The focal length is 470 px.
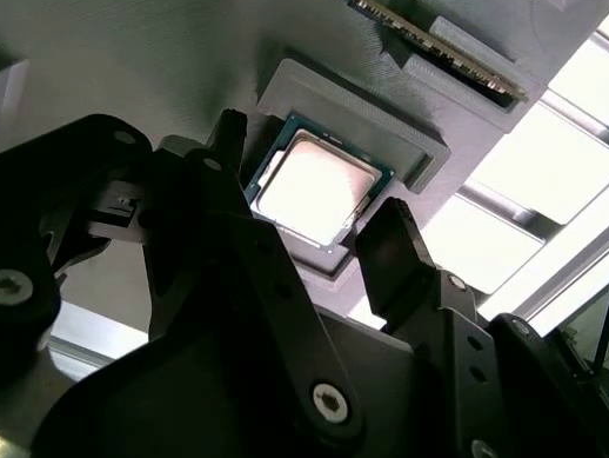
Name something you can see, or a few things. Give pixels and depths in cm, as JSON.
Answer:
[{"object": "cpu", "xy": [318, 187], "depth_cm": 14.6}]

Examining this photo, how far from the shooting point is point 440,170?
15.7 centimetres

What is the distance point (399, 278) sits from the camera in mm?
131

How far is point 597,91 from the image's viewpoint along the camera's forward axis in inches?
5.94

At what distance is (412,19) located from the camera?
0.13 metres

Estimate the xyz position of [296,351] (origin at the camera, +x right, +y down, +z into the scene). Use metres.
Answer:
(-0.001, 0.018, 0.070)

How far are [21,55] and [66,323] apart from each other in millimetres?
122

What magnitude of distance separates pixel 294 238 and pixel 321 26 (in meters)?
0.07

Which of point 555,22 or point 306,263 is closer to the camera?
point 555,22

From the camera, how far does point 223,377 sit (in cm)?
7.0

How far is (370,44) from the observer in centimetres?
13.4

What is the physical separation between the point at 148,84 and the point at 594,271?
0.599 ft

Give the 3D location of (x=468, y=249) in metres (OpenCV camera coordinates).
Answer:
(0.063, 0.008, 0.185)

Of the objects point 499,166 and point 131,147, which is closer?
point 131,147

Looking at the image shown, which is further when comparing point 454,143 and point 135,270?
point 135,270

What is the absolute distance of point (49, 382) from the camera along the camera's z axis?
6.1 centimetres

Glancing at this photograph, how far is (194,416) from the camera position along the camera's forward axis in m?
0.06

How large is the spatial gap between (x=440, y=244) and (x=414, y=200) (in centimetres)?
2.9
